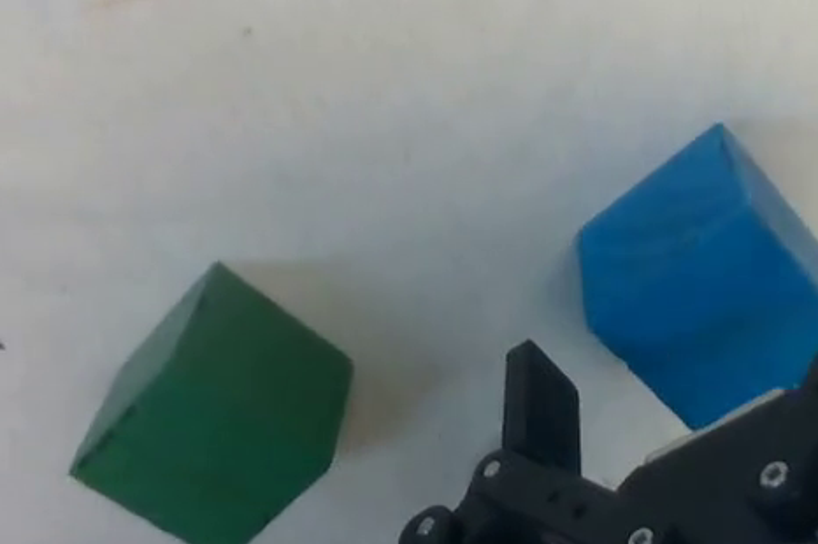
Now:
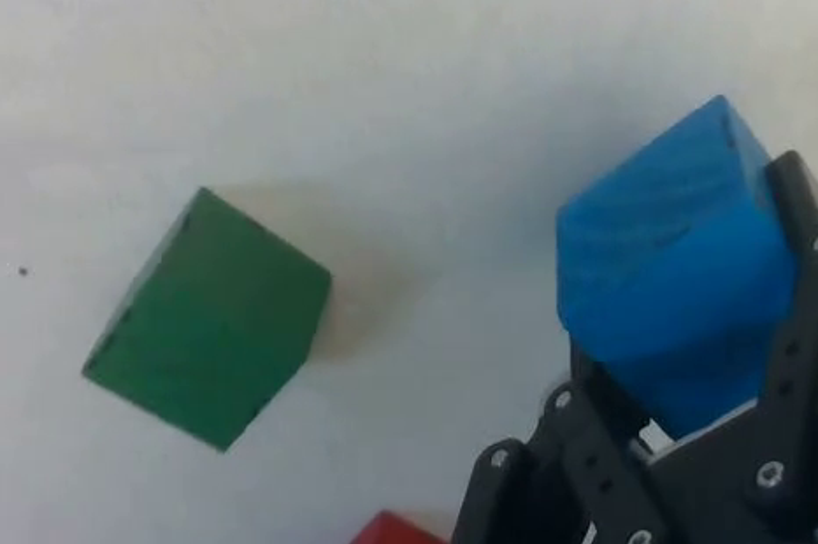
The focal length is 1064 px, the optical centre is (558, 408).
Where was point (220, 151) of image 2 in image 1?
[239, 226]
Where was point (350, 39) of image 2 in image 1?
[398, 112]
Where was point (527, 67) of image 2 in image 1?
[591, 151]
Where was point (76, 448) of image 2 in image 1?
[41, 541]
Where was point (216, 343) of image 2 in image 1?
[230, 442]
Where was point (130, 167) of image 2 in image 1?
[135, 238]
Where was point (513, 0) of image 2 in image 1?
[583, 80]
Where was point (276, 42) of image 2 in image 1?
[315, 111]
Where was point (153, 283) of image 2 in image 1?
[164, 375]
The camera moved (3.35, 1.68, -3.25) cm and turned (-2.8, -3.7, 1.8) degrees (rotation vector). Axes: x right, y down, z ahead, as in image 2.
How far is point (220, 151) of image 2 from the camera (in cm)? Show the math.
Same point in image 1: (239, 226)
Lens distortion: small
Without the rotation = (239, 226) rotated by (2.8, 3.7, -1.8) degrees = (304, 185)
Shift in x = 304 - 220 = 84 px
Pixels from centre = 304 - 558 = -254 px
Depth = (focal length * move right - pixels from centre * move ahead) / shift = (1064 * 3.35 - (-254) * (-3.25)) / 84 = (3564.4 - 825.5) / 84 = 2738.9 / 84 = 32.6 cm
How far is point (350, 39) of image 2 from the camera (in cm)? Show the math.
Same point in image 1: (398, 112)
Lens distortion: small
Without the rotation = (398, 112) rotated by (2.8, 3.7, -1.8) degrees = (456, 62)
Shift in x = 456 - 350 = 106 px
Pixels from centre = 456 - 558 = -102 px
Depth = (focal length * move right - pixels from centre * move ahead) / shift = (1064 * 3.35 - (-102) * (-3.25)) / 106 = (3564.4 - 331.5) / 106 = 3232.9 / 106 = 30.5 cm
